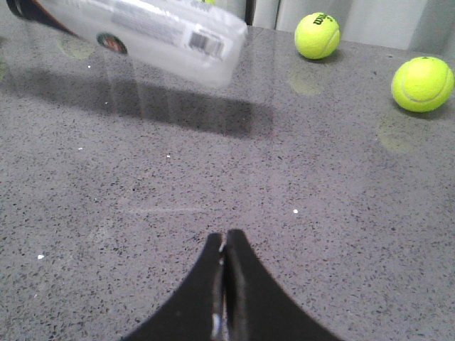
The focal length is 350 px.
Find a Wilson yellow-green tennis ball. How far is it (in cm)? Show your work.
Position in the image: (422, 82)
Edges: (423, 57), (423, 111)
Size in the image = 111 - 57 = 54 px
True size ~ 6.4 cm
Distance from the camera = focal length * true size / size in the image = 350 * 6.4 / 54 = 41.5 cm
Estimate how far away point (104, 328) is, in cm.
23.1
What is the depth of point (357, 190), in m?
0.335
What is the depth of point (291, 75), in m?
0.510
